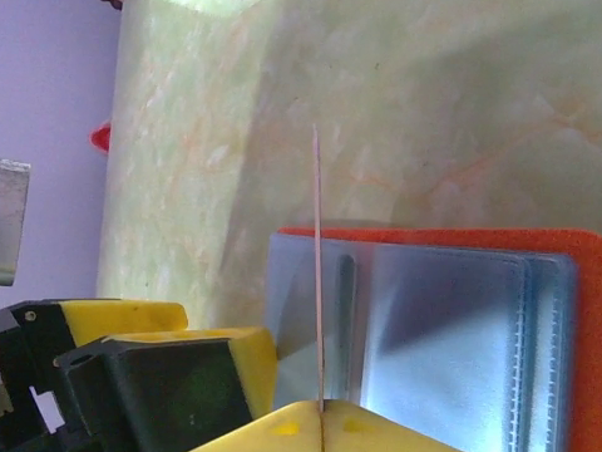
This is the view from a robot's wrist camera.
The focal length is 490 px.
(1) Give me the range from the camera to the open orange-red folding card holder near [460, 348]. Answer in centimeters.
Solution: ~12 cm
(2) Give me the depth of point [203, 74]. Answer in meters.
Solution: ~0.31 m
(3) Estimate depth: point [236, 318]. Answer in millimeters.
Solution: ~241 mm
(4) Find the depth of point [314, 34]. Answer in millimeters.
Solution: ~202 mm
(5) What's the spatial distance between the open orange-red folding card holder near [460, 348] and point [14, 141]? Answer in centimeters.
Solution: ~59 cm
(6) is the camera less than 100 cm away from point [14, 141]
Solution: yes
